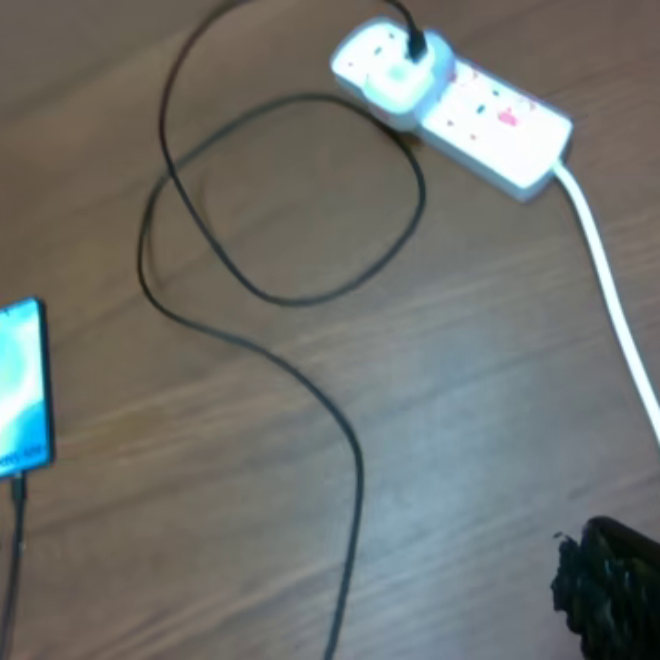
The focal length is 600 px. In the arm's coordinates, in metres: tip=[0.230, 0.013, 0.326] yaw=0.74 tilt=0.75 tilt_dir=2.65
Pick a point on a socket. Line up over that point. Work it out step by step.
Socket: pixel (505, 134)
Where the gripper would land: (433, 504)
Offset right in the image ≈ 0.066 m
Offset up in the image ≈ 0.263 m
Image right, in the arm's axes = (cos(yaw), sin(yaw)) = (cos(0.74), sin(0.74)) = (0.738, 0.674)
Image up, in the arm's axes = (-sin(yaw), cos(yaw)) = (-0.674, 0.738)
Move = offset right × image right + offset up × image up = 0.066 × (0.738, 0.674) + 0.263 × (-0.674, 0.738) = (-0.129, 0.239) m
Goal = tip + move = (0.230, 0.013) + (-0.129, 0.239) = (0.101, 0.252) m
Length of the move = √((-0.129)² + 0.239²) = 0.272 m
Lined up before moving (within 0.02 m)? 0.272 ≥ 0.02, so no
